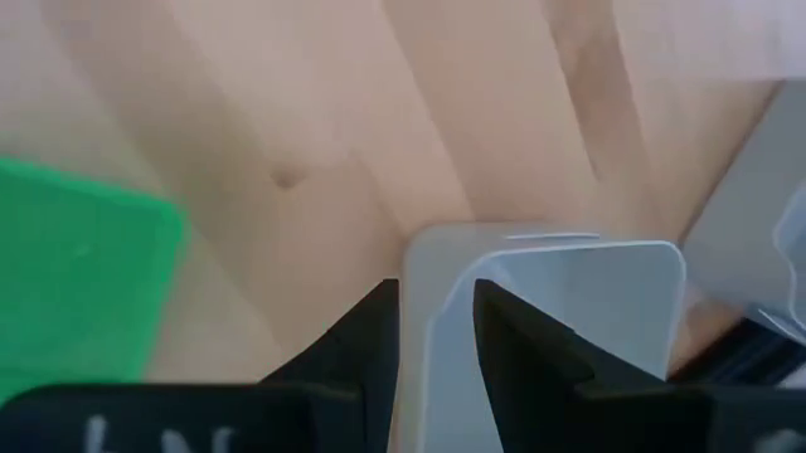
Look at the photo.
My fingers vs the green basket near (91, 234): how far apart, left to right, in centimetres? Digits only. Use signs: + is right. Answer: -15.8
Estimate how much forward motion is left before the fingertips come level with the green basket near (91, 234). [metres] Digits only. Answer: 0.080
